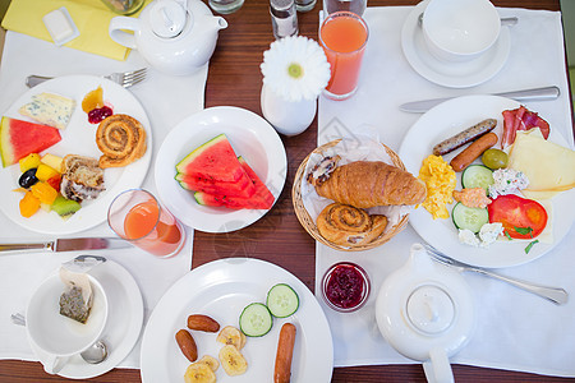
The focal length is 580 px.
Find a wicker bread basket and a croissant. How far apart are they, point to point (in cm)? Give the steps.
Wicker bread basket: pixel (312, 224), depth ~ 77.2 cm
Croissant: pixel (372, 185), depth ~ 73.7 cm
Gap in the image plane ~ 9.1 cm
Depth gap = 77.2 - 73.7 = 3.5 cm
Straight-line distance = sqrt(gap in the image plane**2 + depth gap**2) = sqrt(9.1**2 + 3.5**2) = 9.7 cm
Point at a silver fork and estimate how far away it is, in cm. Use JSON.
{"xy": [519, 284], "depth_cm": 76.4}
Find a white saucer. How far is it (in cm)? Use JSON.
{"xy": [115, 323], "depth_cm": 79.7}
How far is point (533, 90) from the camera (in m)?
0.826
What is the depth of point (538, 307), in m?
0.766
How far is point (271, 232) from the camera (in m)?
0.821
